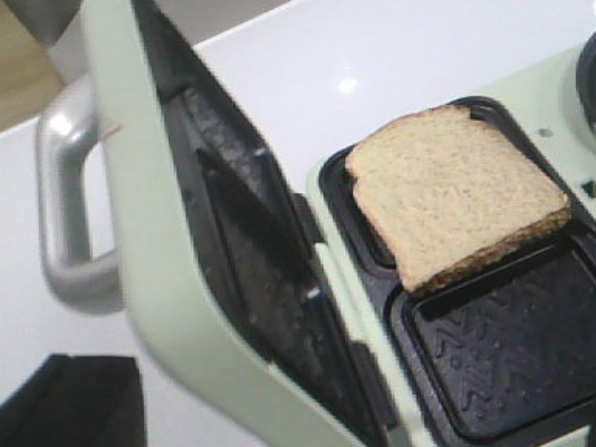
width of the slice at [449, 194] in scene	4in
camera depth of the slice at [449, 194]	18in
